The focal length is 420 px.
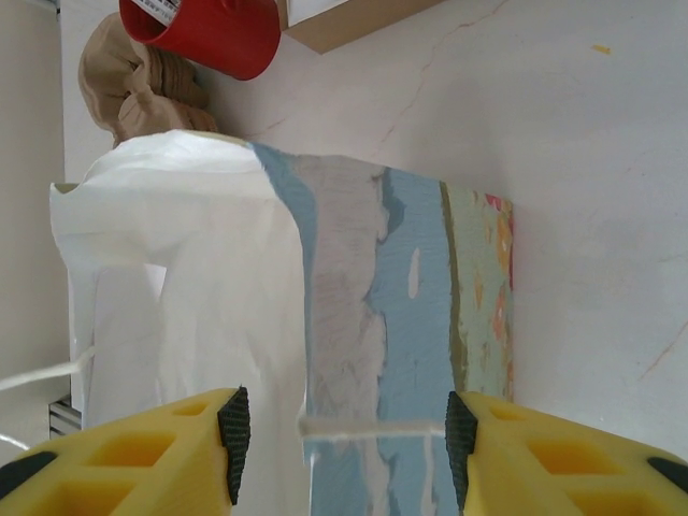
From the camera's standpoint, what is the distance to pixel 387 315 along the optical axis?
0.15m

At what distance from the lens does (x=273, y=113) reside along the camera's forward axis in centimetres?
43.9

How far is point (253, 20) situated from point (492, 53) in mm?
224

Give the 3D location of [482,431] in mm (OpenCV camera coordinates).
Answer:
(24, 30, 73)

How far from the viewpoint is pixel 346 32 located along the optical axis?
0.37 m

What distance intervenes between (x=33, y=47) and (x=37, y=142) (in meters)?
0.16

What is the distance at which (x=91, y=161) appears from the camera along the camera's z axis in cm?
64.0

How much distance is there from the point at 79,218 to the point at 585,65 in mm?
319

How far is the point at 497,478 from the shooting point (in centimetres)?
6.6

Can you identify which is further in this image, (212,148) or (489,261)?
(489,261)

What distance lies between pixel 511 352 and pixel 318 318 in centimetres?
24.3

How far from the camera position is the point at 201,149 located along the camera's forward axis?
12.6 cm

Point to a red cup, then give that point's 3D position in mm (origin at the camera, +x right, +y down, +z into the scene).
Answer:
(204,32), at (-120, -198, 368)

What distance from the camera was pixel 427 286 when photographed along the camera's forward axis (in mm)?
178

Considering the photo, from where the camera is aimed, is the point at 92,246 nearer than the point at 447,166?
Yes

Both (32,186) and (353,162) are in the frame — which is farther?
(32,186)

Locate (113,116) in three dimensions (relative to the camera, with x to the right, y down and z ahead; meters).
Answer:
(-0.244, -0.151, 0.447)

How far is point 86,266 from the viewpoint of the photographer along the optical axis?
0.562 feet
